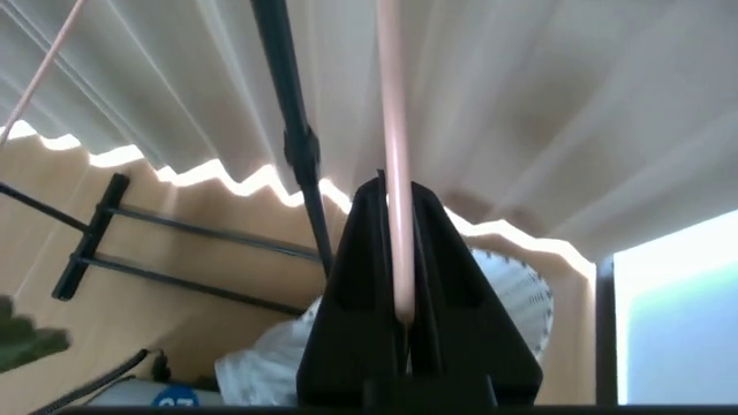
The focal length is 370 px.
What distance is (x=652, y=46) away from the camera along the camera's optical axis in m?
0.475

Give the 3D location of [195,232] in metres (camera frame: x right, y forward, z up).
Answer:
(-0.502, 1.086, -0.062)

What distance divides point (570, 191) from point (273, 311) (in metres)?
0.801

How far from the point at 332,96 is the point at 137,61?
1.266 ft

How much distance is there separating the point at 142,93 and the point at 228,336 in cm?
63.3

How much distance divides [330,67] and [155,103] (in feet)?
1.593

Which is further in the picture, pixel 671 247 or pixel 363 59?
pixel 671 247

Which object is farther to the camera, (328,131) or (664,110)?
(328,131)

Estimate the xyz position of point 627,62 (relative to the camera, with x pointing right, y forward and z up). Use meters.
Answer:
(0.353, 0.507, 0.202)

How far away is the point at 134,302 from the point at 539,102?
1.092 metres

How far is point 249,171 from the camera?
43.86 inches

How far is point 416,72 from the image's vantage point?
1.985 feet

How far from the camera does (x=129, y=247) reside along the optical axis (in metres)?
1.071

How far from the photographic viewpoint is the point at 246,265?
1.066 m

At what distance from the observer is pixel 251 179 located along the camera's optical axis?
3.750 feet

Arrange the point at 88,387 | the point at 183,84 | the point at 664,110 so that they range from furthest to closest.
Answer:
the point at 88,387, the point at 183,84, the point at 664,110

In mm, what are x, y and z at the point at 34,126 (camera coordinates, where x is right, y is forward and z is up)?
(-978, 1082, 249)

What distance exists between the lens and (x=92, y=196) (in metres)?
1.121

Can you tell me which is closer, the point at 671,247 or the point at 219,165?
the point at 671,247

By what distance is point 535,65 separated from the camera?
54.3 cm

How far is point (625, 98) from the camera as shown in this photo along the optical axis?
1.852 ft

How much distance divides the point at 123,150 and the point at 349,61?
902 mm

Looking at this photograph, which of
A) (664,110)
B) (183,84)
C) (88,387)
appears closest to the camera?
(664,110)
